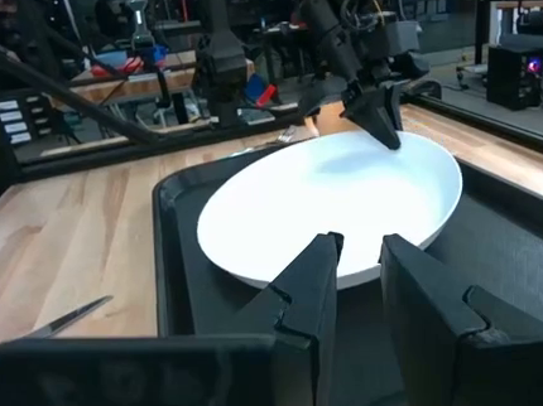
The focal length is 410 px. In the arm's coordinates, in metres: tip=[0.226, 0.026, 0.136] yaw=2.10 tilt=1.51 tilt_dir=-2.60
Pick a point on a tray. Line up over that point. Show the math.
Tray: at (532, 257)
Going straight down, the gripper lands: below the picture
Error right in the picture ~ 0.137 m
Error up in the picture ~ 0.195 m
Picture right, in the arm's axes = (cos(yaw), sin(yaw)) = (cos(2.10), sin(2.10)) = (-0.505, 0.863)
Picture up, in the arm's axes = (-sin(yaw), cos(yaw)) = (-0.863, -0.505)
Move = error right * picture right + error up * picture up = 0.137 * (-0.505, 0.863) + 0.195 * (-0.863, -0.505) = (-0.237, 0.020) m
New position = tip + move = (0.226, 0.026) + (-0.237, 0.020) = (-0.011, 0.046) m
Distance to move = sqrt((-0.237)**2 + 0.020**2) = 0.238 m
Lined up before moving (within 0.02 m)? 0.238 >= 0.02, so no
